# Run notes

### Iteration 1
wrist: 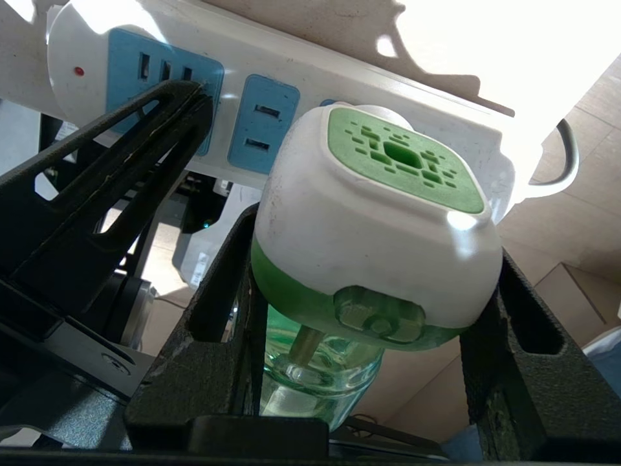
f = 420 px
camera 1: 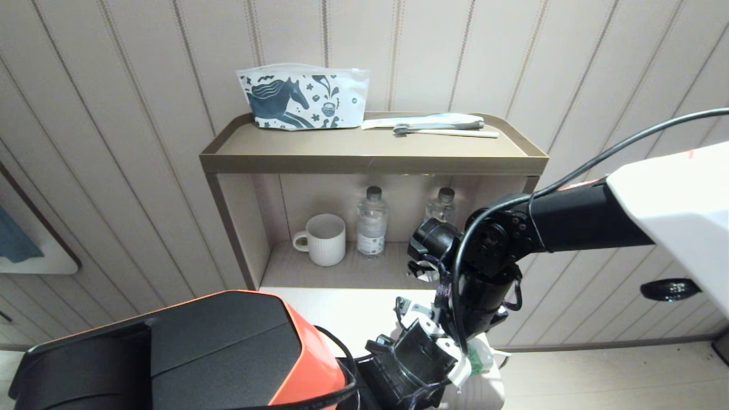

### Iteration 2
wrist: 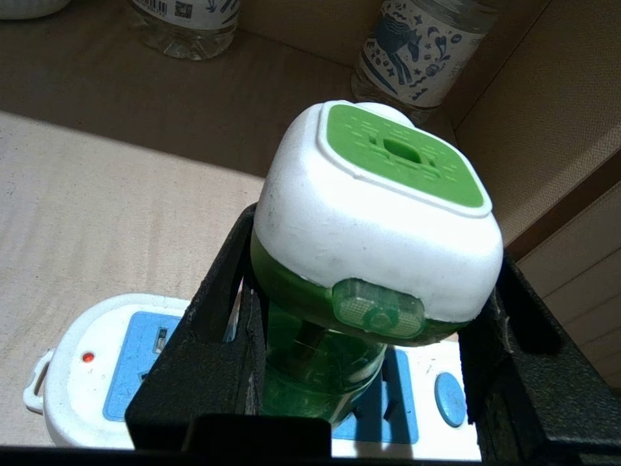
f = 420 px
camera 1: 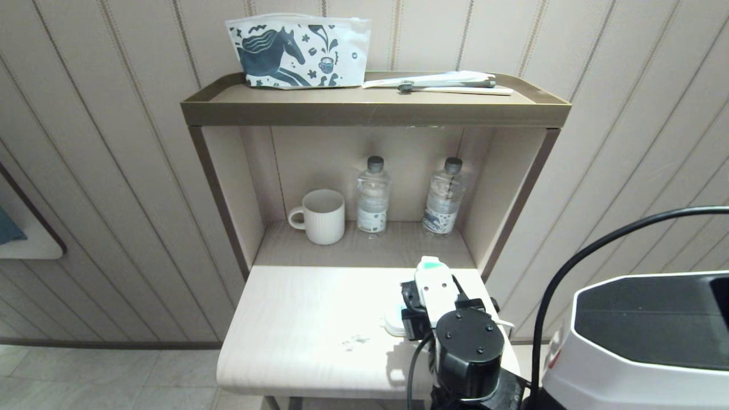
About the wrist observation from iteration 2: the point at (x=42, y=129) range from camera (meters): 0.211
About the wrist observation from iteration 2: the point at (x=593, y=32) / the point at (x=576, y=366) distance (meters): 0.223
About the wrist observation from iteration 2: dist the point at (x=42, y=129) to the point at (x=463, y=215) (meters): 0.216
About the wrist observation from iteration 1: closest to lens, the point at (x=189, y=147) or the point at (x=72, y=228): point at (x=72, y=228)
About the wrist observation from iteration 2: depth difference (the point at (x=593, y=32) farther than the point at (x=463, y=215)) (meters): 0.143
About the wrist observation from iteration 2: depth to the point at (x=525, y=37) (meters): 0.274
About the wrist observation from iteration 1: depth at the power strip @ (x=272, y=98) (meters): 0.150
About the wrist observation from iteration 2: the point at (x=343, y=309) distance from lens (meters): 0.070
